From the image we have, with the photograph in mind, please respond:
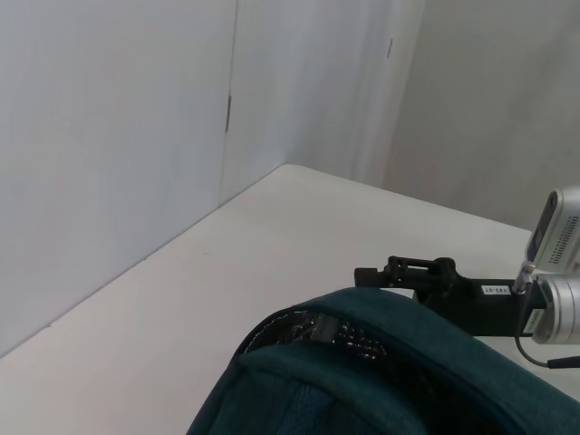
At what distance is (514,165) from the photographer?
162.1cm

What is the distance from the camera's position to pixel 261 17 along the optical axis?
0.639 meters

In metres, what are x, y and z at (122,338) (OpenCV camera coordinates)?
(-0.137, 0.101, 0.473)

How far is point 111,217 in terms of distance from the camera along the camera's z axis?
0.500 m

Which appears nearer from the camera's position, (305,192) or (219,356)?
(219,356)

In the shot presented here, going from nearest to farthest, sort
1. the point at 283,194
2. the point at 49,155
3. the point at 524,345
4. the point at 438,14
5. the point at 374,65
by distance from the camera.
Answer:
1. the point at 49,155
2. the point at 524,345
3. the point at 283,194
4. the point at 374,65
5. the point at 438,14

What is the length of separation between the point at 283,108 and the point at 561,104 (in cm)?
104.9

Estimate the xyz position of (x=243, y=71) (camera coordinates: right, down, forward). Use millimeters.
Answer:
(-47, -174, 643)

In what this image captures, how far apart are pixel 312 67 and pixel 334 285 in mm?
390

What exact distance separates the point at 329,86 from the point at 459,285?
1.921 feet

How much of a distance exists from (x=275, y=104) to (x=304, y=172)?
0.491ft

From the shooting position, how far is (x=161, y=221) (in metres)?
0.586

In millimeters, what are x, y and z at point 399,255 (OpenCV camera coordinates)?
(144, 44, 692)

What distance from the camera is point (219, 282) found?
57.1 centimetres

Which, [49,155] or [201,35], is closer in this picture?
[49,155]

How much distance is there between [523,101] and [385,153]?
40.6cm

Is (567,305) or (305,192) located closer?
(567,305)

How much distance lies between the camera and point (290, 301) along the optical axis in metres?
0.563

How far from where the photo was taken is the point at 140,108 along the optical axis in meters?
0.487

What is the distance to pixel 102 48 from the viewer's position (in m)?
0.420

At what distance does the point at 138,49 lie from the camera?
0.458m

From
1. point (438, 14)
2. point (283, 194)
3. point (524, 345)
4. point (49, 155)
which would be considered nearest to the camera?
point (49, 155)

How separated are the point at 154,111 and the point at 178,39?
0.228ft
